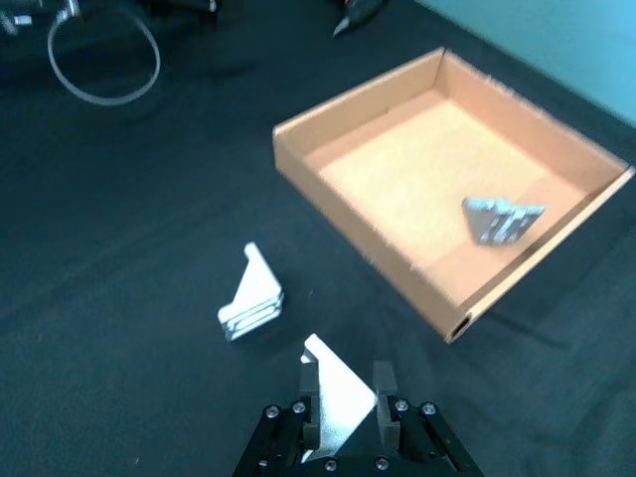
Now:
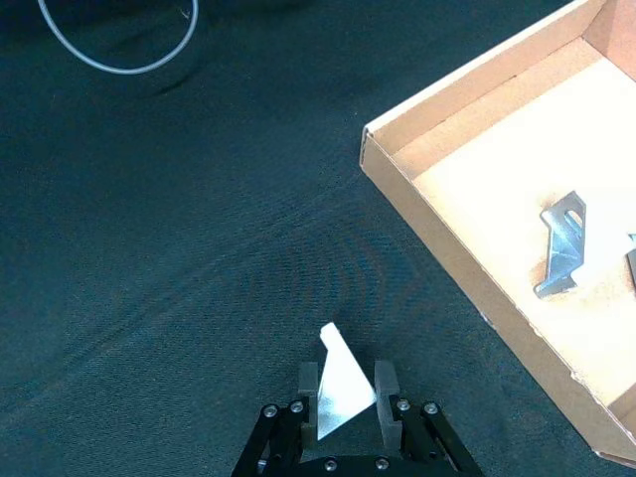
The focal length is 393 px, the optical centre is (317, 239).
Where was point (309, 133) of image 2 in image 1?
[242, 148]
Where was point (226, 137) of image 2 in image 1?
[180, 151]
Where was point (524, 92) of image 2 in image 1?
[394, 120]
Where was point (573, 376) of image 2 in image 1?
[416, 266]
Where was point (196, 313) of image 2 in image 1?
[152, 263]
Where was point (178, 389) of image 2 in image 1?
[136, 314]
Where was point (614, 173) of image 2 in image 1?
[456, 166]
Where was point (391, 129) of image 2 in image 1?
[295, 133]
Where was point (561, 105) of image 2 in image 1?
[420, 127]
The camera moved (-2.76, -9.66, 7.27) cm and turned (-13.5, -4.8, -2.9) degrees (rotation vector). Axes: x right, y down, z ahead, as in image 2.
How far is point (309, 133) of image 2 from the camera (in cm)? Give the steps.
In image 1: (242, 148)
Lens distortion: small
With the camera's turn undone = (242, 148) rotated by (13.5, 4.8, 2.9) degrees = (278, 41)
Disparity in y = 41 - 133 = -92 px
Pixels from centre = 41 - 239 = -198 px
Depth = (focal length * move down - pixels from centre * move ahead) / disparity = (393 * (-9.66) - (-198) * 7.27) / (-92) = (-3796.38 - (-1439.46)) / (-92) = -2356.92 / (-92) = 25.6 cm
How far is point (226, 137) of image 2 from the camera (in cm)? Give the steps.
In image 1: (180, 151)
Lens distortion: small
With the camera's turn undone = (180, 151) rotated by (13.5, 4.8, 2.9) degrees = (213, 43)
Disparity in y = 43 - 137 = -94 px
Pixels from centre = 43 - 239 = -196 px
Depth = (focal length * move down - pixels from centre * move ahead) / disparity = (393 * (-9.66) - (-196) * 7.27) / (-94) = (-3796.38 - (-1424.92)) / (-94) = -2371.46 / (-94) = 25.2 cm
